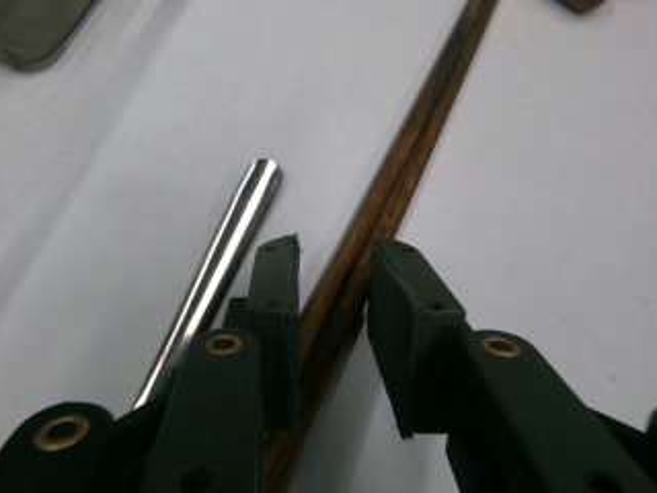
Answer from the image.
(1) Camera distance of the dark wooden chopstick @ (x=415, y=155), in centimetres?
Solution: Maybe 13.4 cm.
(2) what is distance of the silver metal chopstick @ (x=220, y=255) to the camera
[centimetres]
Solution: The depth is 11.5 cm.
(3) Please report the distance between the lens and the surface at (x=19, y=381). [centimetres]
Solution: About 10.0 cm.
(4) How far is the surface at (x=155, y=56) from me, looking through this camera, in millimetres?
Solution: 144 mm, roughly.
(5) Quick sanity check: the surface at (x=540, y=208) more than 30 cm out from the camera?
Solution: no
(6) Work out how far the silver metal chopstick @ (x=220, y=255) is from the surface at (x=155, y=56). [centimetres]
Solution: About 7.7 cm apart.
